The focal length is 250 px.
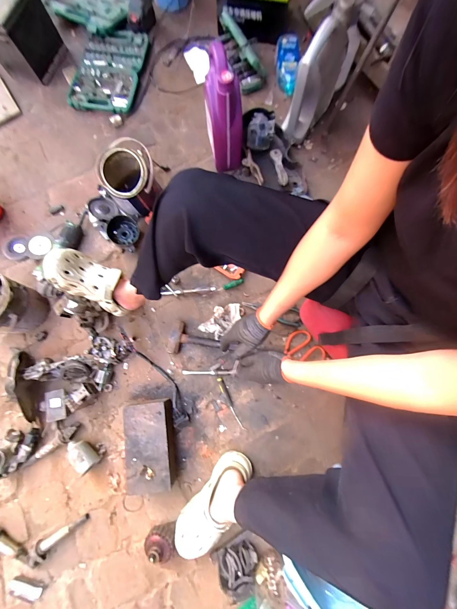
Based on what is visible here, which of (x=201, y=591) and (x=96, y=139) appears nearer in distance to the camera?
(x=201, y=591)

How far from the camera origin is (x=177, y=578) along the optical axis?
0.66 metres

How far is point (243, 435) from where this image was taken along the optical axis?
73.0cm

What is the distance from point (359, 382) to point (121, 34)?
1.39m

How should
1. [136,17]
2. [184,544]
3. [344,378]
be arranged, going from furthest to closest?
[136,17] → [184,544] → [344,378]

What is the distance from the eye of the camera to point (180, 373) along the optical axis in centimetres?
76.2

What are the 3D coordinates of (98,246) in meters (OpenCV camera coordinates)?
(-0.443, -0.198, 0.837)

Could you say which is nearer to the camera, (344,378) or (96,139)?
(344,378)

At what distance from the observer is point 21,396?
675 millimetres

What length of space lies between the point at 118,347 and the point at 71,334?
0.541 feet

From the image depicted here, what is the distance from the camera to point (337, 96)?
949 mm

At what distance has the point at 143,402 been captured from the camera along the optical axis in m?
0.74

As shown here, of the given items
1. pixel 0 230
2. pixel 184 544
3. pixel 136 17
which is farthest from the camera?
pixel 136 17

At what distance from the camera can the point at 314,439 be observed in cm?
71.9

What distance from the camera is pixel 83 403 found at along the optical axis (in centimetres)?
69.5

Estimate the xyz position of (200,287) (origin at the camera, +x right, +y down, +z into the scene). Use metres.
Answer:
(-0.093, -0.055, 0.807)

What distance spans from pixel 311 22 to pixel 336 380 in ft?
3.76

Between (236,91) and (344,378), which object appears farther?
(236,91)

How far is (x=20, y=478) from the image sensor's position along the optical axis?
2.278 ft

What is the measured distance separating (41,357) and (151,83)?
1.05 metres

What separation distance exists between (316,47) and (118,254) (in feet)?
2.72

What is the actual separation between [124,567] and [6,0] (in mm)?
1712

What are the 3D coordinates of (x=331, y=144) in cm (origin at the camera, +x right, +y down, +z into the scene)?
(38.5, -59.7, 92.1)
